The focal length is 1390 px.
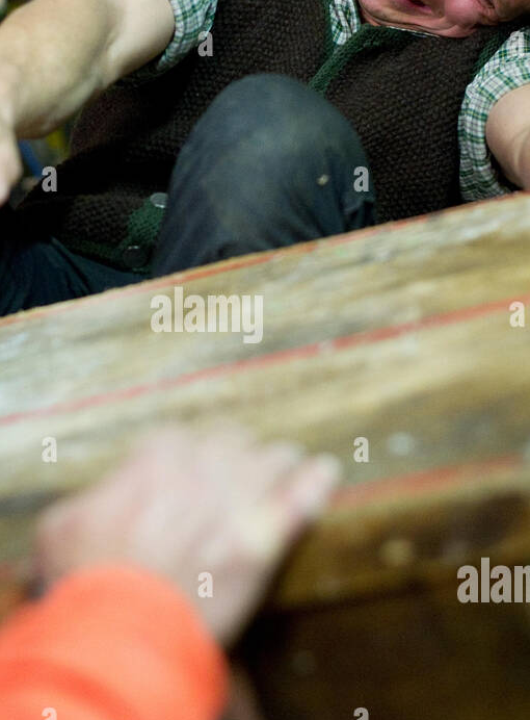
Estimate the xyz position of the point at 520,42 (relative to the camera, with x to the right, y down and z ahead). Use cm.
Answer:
(36, -45, 197)

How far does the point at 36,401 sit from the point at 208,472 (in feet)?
0.96

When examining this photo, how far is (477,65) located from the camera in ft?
6.43

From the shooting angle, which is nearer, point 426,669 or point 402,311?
point 426,669

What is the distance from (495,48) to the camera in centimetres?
199

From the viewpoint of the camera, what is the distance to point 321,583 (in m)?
0.74

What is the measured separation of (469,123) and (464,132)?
2 cm

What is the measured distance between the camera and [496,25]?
2023 millimetres

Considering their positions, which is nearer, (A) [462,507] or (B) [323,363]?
(A) [462,507]

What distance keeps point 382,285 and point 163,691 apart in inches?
19.4

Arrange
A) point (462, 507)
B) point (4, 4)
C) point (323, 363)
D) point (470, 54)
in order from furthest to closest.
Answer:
point (4, 4) → point (470, 54) → point (323, 363) → point (462, 507)

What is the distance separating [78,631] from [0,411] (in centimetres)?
37

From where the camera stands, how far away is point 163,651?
72cm

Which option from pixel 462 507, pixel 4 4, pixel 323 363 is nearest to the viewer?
pixel 462 507

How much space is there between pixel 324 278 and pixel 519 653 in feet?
1.71

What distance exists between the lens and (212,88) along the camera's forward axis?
6.57 ft

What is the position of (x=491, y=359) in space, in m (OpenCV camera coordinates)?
(0.14, 0.00, 0.88)

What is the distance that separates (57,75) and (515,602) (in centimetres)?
112

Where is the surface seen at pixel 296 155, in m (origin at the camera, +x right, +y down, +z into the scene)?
(0.03, -0.22, 1.49)

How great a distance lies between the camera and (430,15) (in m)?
2.05

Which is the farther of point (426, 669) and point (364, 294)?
point (364, 294)

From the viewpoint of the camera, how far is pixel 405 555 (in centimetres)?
73

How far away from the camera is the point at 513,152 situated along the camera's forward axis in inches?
70.3
